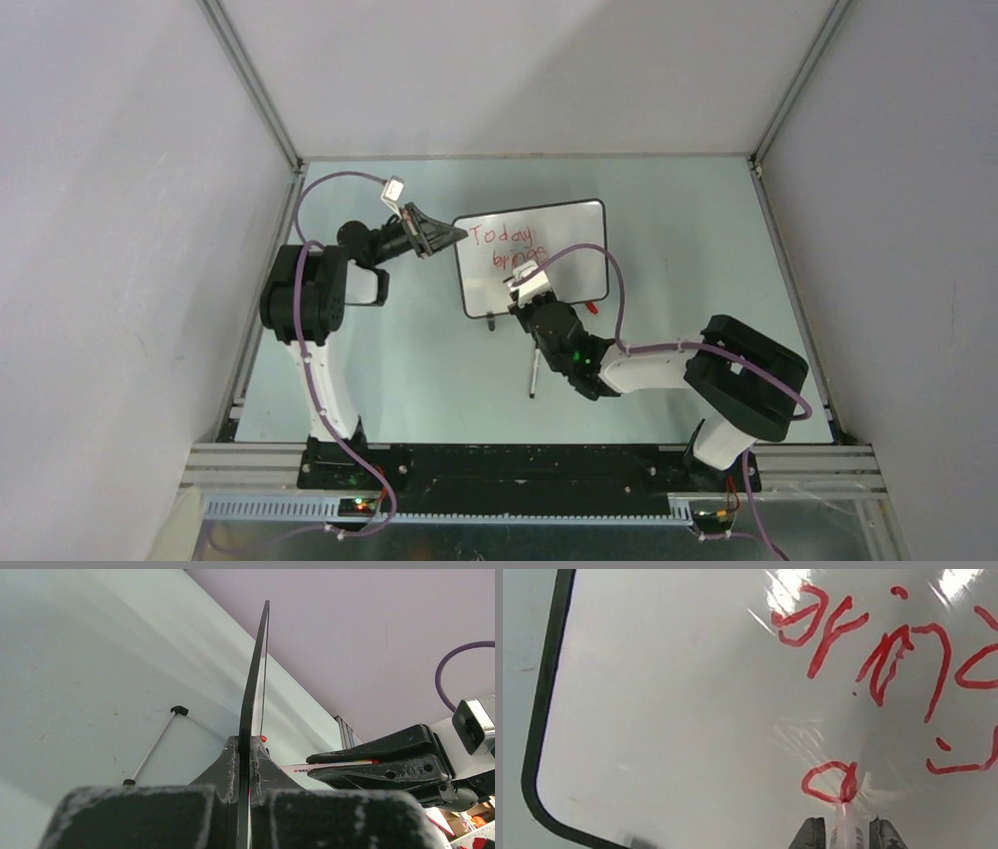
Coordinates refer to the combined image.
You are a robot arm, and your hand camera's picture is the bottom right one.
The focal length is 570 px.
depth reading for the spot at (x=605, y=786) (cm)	22
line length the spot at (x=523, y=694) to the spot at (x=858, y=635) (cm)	17
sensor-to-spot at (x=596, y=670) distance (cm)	21
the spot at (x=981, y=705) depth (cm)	18
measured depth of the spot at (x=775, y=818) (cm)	21
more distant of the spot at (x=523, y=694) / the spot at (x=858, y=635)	spot at (x=523, y=694)
